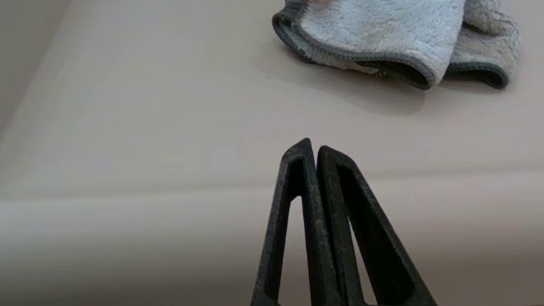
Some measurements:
### need distance the surface at 212,127 to the surface at 177,125
Use centimeters.
2

### Which one's nearer, the surface at 247,235 or the surface at 137,85?
surface at 247,235

### Quick one: depth of the surface at 212,127? Use centimeters.
26

### Measured from the camera, is the surface at 495,231 farther than the surface at 177,125? Write 1 for yes and 0 for no.
0

### Which sits further from the lens, the surface at 431,188 or the surface at 348,83?
surface at 348,83

